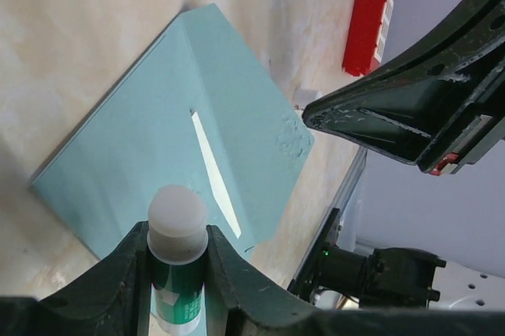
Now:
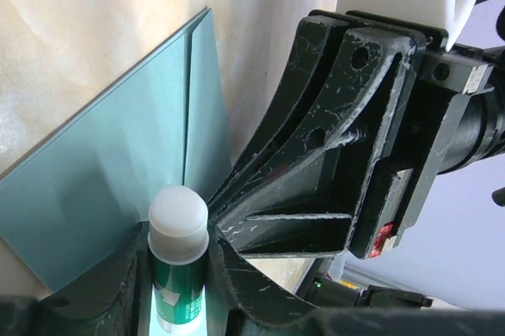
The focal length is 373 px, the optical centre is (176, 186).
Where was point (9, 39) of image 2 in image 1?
[48, 38]
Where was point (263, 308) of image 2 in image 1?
on the gripper
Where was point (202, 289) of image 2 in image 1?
moved
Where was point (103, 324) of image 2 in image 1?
on the gripper
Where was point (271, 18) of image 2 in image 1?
[243, 7]
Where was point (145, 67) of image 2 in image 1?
[142, 53]
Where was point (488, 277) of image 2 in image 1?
[495, 235]
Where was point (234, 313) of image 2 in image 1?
on the gripper
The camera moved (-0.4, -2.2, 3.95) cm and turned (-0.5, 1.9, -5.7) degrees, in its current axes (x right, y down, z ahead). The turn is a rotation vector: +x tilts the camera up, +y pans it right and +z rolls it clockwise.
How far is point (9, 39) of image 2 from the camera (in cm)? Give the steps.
Same point in image 1: (48, 38)
Lens distortion: small
With the camera's turn undone = (48, 38) rotated by (0.5, -1.9, 5.7) degrees = (49, 20)
Disparity in x = 49 - 9 = 40 px
Pixels from centre = 49 - 176 = -127 px
Depth = (focal length * move right - pixels from centre * move ahead) / disparity = (373 * (-0.4) - (-127) * 3.95) / 40 = (-149.2 - (-501.65)) / 40 = 352.45 / 40 = 8.8 cm
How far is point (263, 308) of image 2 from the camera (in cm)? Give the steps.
Same point in image 1: it moves with the camera, so can't triangulate
Depth: about 7.2 cm
